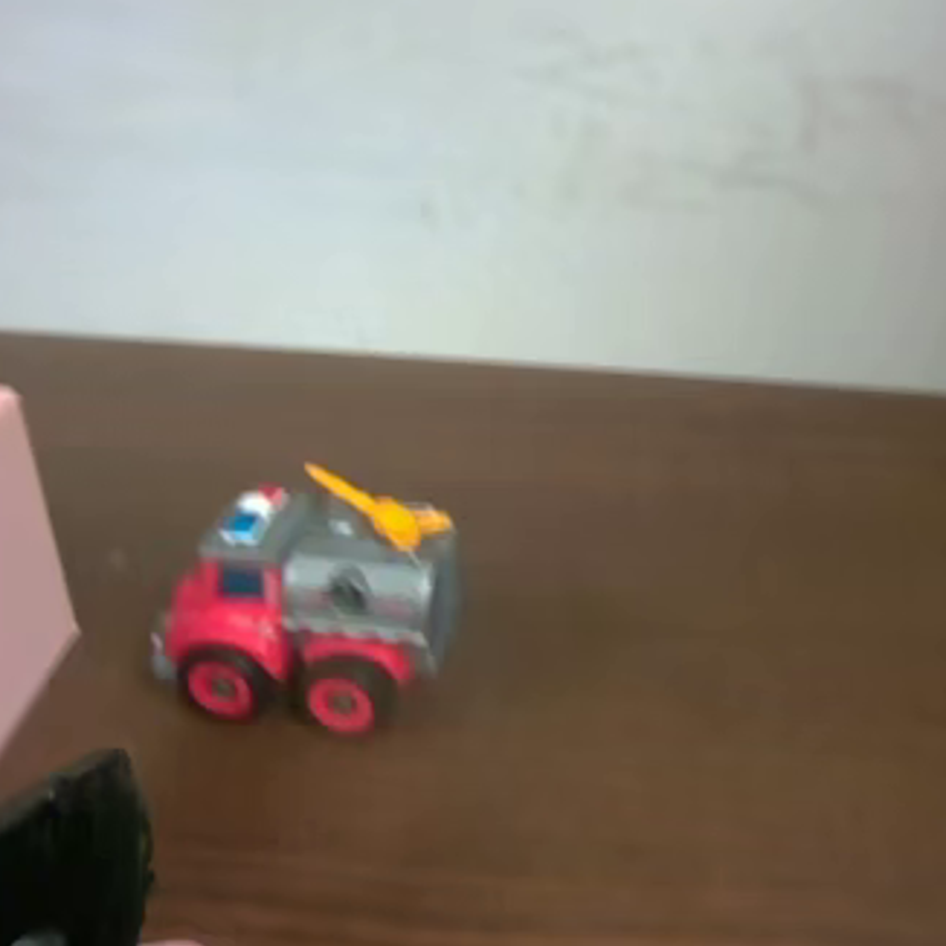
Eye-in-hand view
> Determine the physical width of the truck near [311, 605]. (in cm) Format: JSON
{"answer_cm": 8.8}
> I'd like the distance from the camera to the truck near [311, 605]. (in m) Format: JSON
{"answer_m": 0.311}
